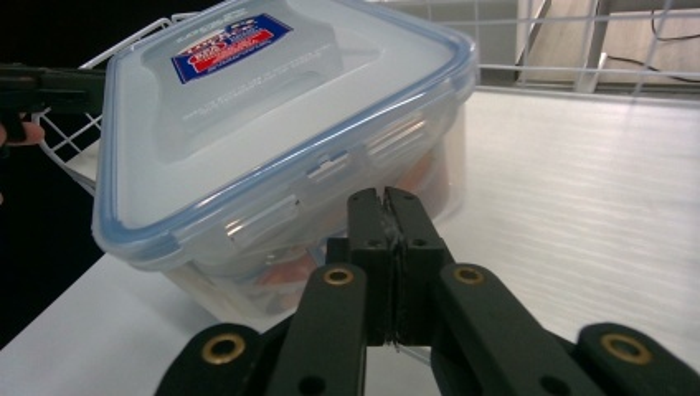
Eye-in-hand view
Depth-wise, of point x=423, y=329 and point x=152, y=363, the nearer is point x=423, y=329.
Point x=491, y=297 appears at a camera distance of 0.06 m.
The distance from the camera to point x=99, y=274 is 0.49 m.
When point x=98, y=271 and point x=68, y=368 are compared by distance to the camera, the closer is point x=68, y=368.
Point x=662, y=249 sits 0.31 m from the camera.
